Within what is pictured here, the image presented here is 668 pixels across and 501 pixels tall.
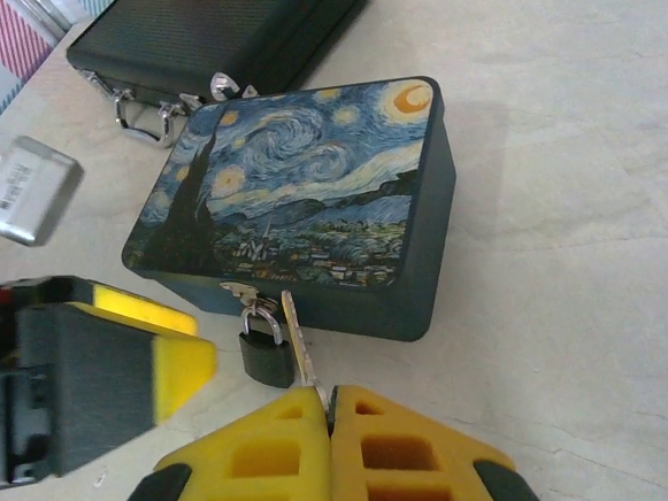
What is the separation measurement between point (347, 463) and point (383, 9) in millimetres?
443

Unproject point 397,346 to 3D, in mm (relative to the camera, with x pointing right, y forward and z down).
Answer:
(35, 254, 54)

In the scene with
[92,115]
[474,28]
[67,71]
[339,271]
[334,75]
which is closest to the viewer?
[339,271]

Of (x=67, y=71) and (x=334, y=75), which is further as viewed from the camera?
(x=67, y=71)

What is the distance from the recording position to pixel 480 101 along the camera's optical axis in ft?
1.054

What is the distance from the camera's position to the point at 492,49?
342mm

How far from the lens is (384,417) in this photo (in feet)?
0.254

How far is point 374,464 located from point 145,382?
12.3 centimetres

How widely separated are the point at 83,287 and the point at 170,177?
8.5 centimetres

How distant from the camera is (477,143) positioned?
304mm

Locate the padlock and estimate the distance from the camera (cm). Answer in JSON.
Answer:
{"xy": [267, 357], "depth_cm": 25.1}

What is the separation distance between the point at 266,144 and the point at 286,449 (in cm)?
21.6

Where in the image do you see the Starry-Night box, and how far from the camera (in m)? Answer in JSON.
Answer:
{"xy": [306, 187], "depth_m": 0.234}

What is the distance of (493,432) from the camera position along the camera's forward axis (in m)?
0.216

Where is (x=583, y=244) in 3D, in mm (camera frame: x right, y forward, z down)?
(134, 244, -3)

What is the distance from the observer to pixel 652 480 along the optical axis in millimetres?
187

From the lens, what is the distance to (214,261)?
233mm

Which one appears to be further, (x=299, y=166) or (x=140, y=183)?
(x=140, y=183)

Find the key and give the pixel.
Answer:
[301,353]

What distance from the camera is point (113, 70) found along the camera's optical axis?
0.440 meters
